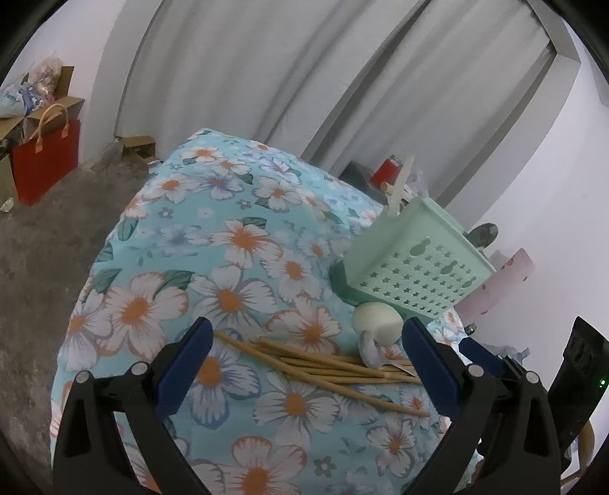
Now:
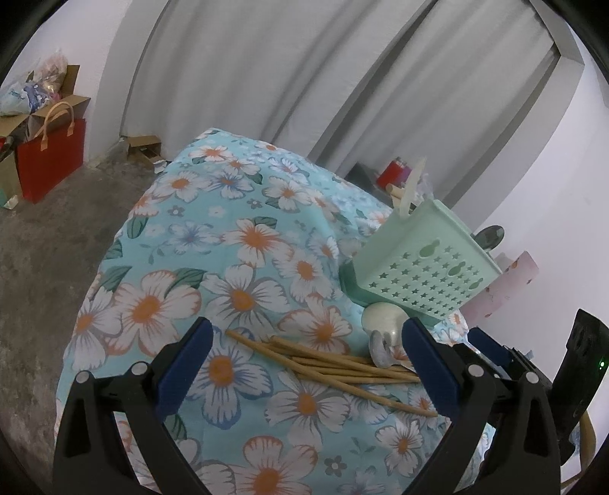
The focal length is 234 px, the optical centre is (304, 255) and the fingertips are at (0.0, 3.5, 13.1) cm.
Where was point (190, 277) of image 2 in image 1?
[178, 278]
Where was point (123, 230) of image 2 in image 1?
[114, 233]
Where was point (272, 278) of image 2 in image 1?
[260, 278]
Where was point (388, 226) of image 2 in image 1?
[377, 225]
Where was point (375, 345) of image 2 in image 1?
[365, 345]
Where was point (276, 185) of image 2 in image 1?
[266, 185]
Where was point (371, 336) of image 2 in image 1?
[361, 336]
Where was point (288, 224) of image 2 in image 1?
[277, 224]
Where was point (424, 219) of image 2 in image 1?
[414, 218]
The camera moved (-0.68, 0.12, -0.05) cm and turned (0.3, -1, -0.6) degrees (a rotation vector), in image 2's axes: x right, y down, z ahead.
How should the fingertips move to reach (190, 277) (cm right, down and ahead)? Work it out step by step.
Same point in image 1: (178, 278)
Lens distortion: too large to triangulate
Depth ≈ 14.5 cm
Right of the camera ≈ -7.7 cm
Down from the camera ≈ 1.4 cm
Offset = (right, down, depth) - fingertips = (-7.7, 1.4, 14.5) - (0.0, 3.5, 13.1) = (-7.7, -2.1, 1.4) cm
Between the fingers? no
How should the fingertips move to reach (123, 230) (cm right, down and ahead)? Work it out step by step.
Same point in image 1: (114, 233)
Lens distortion: too large to triangulate
Depth ≈ 15.9 cm
Right of the camera ≈ -15.9 cm
Down from the camera ≈ -2.2 cm
Offset = (right, down, depth) - fingertips = (-15.9, -2.2, 15.9) - (0.0, 3.5, 13.1) = (-15.9, -5.7, 2.8) cm
Between the fingers? no
